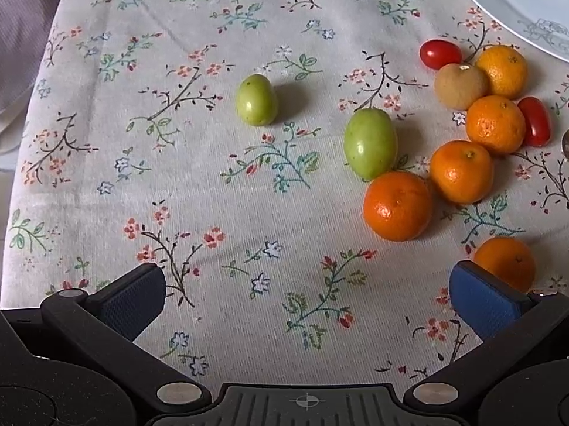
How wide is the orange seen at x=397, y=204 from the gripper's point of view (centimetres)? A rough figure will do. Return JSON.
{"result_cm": 3}

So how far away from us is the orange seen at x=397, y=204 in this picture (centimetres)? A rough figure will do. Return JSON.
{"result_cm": 19}

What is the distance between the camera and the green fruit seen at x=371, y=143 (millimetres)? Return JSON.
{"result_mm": 210}

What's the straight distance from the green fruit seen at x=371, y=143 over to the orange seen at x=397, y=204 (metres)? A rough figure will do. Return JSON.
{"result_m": 0.04}

